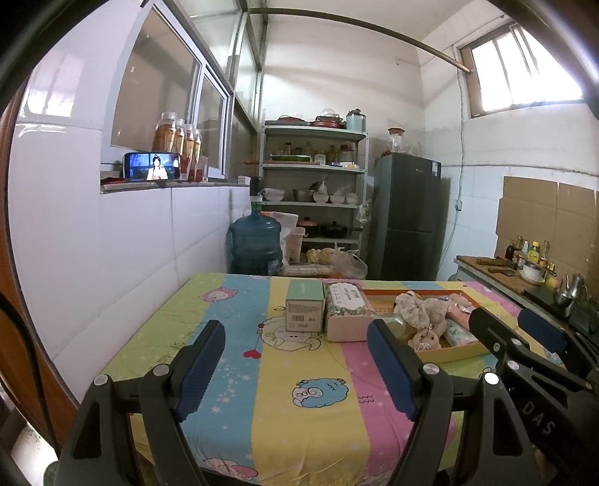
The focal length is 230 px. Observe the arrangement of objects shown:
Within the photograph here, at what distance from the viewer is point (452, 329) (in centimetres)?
33.8

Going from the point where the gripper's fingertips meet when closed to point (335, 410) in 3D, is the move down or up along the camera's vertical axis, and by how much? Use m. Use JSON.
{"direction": "down", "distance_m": 0.147}

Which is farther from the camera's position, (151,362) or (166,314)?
(166,314)

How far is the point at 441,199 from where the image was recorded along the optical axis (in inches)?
78.72

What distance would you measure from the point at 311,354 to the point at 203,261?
0.597 m

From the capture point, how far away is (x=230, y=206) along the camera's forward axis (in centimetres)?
114.4

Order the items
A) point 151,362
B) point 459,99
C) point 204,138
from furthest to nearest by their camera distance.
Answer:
1. point 459,99
2. point 204,138
3. point 151,362

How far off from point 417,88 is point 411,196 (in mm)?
1657

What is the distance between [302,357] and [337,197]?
6.407 feet

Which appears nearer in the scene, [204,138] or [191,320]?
[191,320]

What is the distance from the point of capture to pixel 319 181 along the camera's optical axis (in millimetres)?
2267

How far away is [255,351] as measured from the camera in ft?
1.121

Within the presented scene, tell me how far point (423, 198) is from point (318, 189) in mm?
1020

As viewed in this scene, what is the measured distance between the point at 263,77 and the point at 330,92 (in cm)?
77.9

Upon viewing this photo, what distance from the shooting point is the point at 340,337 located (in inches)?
14.33

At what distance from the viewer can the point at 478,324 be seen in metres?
0.110

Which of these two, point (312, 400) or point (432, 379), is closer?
point (432, 379)

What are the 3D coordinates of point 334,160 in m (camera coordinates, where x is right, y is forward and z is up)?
(0.395, 2.247, 1.062)

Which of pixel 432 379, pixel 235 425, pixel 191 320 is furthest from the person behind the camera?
pixel 191 320

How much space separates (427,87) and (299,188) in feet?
7.094

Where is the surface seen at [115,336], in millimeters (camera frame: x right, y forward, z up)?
(-314, 288, -130)

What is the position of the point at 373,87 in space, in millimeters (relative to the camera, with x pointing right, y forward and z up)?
(900, 2018, 2037)

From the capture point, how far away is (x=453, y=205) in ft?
6.144

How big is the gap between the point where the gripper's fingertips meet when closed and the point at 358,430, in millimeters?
188

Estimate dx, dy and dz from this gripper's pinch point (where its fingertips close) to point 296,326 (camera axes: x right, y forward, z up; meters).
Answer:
(-0.001, 0.262, -0.080)

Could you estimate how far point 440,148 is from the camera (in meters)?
1.942

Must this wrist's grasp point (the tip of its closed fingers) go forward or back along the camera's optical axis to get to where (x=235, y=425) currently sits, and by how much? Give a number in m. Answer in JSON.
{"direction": "forward", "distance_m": 0.076}
